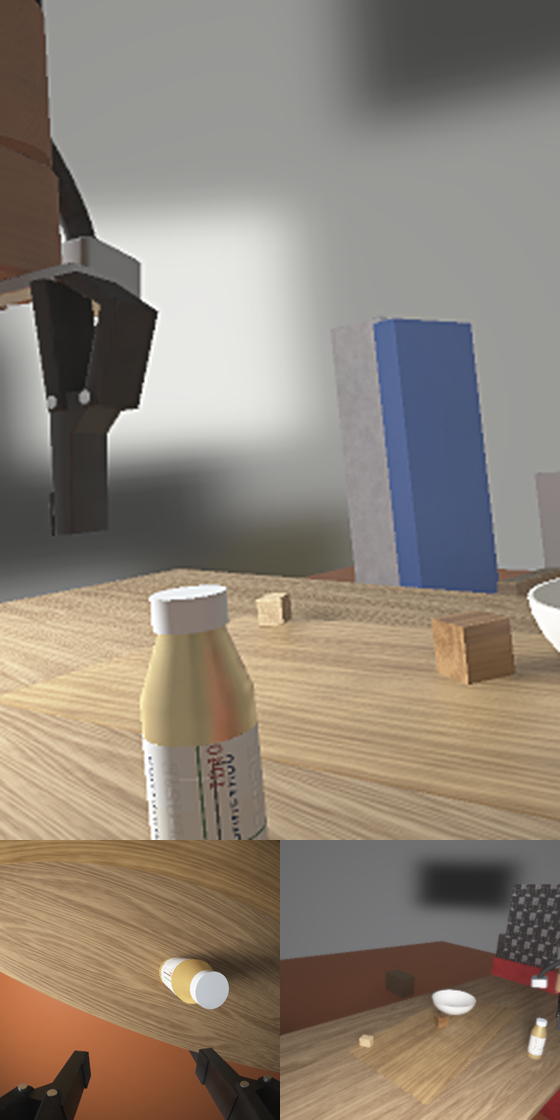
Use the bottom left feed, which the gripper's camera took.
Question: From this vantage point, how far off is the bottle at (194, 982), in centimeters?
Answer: 13.8 centimeters

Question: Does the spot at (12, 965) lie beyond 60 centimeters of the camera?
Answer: no

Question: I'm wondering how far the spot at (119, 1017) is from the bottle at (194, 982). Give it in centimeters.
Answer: 15.8 centimeters

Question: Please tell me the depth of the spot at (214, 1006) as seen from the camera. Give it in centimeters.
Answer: 13.6 centimeters

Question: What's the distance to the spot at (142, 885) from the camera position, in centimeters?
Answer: 23.9 centimeters

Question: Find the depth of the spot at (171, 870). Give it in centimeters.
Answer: 23.6 centimeters

